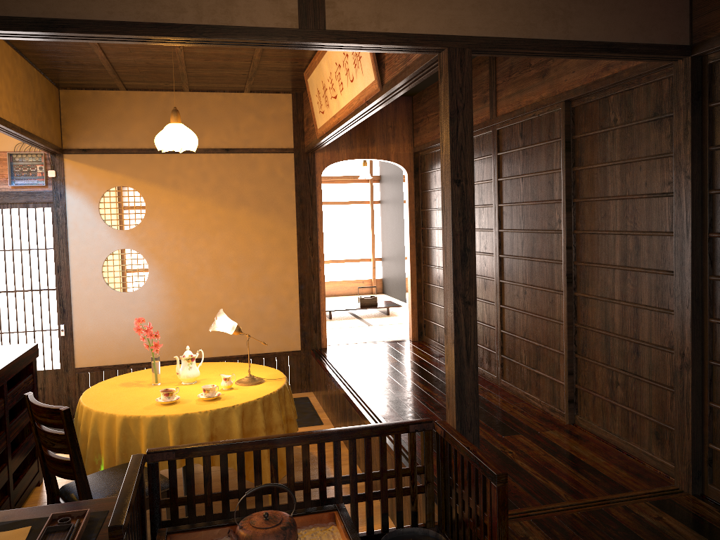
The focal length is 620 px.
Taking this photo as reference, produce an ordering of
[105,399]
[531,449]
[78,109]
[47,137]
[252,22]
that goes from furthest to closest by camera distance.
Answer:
[78,109], [47,137], [105,399], [531,449], [252,22]

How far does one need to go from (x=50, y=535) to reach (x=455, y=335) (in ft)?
5.25

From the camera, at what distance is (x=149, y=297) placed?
19.7 ft

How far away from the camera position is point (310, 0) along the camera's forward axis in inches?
93.5

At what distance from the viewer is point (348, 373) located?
5368mm

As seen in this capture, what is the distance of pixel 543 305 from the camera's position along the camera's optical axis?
4.17 m

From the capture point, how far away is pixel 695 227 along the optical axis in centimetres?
282

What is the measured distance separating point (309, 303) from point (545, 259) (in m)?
2.90

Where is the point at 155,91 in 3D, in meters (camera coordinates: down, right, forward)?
(-1.53, -1.95, 5.93)

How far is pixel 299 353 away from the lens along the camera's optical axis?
6.36 m

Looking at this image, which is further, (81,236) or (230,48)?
(81,236)

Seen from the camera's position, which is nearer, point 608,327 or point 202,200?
point 608,327

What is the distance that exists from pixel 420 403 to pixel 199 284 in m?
2.72

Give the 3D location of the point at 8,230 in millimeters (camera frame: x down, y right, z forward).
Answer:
(-249, -4173, 7392)

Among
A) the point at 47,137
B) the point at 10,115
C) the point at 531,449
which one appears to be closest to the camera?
the point at 531,449

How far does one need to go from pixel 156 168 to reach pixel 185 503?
4.24 meters

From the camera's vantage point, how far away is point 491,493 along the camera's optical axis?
2.06 m

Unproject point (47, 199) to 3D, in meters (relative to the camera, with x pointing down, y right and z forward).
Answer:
(-0.49, -2.88, 5.74)

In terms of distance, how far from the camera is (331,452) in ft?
15.5

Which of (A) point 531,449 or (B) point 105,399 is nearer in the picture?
(A) point 531,449

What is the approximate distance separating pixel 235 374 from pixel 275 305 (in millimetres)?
1928

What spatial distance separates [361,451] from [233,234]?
2707 mm

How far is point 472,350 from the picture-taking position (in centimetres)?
259
